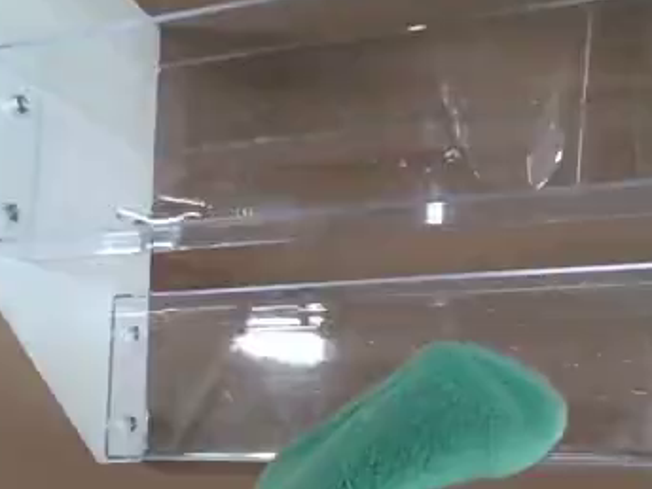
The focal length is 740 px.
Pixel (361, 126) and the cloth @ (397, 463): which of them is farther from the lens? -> Looks like pixel (361, 126).
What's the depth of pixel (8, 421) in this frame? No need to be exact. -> It's 15 inches away.
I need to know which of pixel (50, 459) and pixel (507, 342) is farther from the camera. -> Pixel (50, 459) sits farther back.
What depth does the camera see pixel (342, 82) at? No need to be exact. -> Estimated at 15 inches.
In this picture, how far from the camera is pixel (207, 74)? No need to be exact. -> It's roughly 16 inches from the lens.
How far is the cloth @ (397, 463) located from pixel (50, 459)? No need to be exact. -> Roughly 11 inches.
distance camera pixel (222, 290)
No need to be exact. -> It's about 15 inches away.
